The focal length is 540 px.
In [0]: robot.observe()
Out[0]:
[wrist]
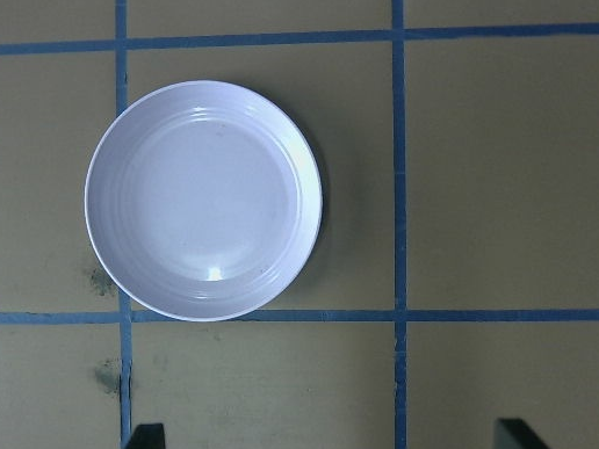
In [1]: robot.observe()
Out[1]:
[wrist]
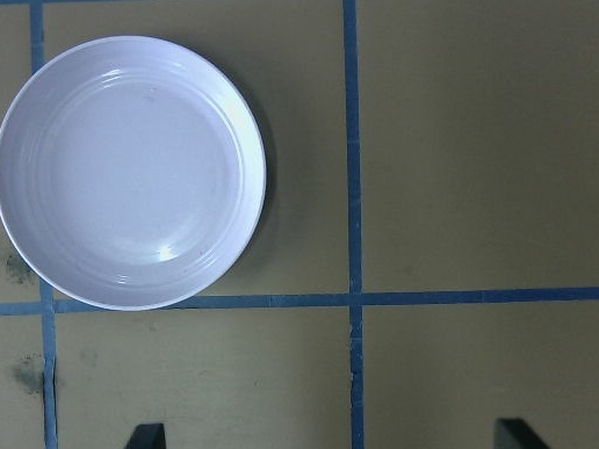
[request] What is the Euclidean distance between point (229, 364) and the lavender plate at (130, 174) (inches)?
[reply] The straight-line distance between point (229, 364) and the lavender plate at (130, 174) is 6.5in.
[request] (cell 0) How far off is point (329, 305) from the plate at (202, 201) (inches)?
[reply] The direct distance between the plate at (202, 201) and point (329, 305) works out to 5.6in.
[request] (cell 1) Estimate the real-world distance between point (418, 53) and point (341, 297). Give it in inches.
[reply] The 3D distance between point (418, 53) and point (341, 297) comes to 7.7in.
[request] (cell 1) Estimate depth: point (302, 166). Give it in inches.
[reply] Looking through the camera, point (302, 166) is about 16.2in away.
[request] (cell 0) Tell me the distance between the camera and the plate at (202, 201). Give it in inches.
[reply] The distance from the camera to the plate at (202, 201) comes out to 18.2in.
